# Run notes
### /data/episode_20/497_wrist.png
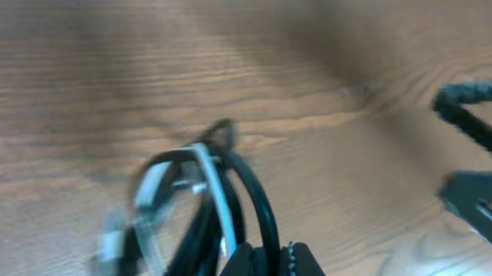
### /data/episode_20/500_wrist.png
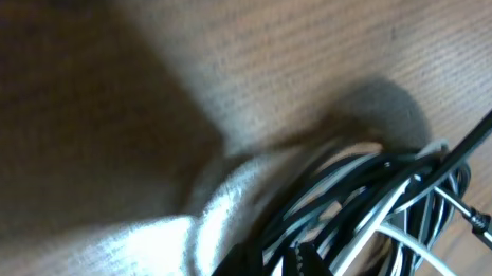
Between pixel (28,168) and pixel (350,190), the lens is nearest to pixel (28,168).
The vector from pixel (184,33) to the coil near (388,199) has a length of 8 centimetres.
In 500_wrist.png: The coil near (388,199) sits 11 centimetres from the camera.
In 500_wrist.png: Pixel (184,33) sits 8 centimetres from the camera.
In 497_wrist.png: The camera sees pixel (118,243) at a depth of 30 centimetres.
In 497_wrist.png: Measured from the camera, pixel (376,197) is 44 centimetres away.
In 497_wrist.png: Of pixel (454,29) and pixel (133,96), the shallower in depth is pixel (133,96).
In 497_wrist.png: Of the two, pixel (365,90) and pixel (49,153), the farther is pixel (365,90).
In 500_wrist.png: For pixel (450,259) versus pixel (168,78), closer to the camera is pixel (168,78).
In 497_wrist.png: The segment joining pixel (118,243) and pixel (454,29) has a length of 64 centimetres.
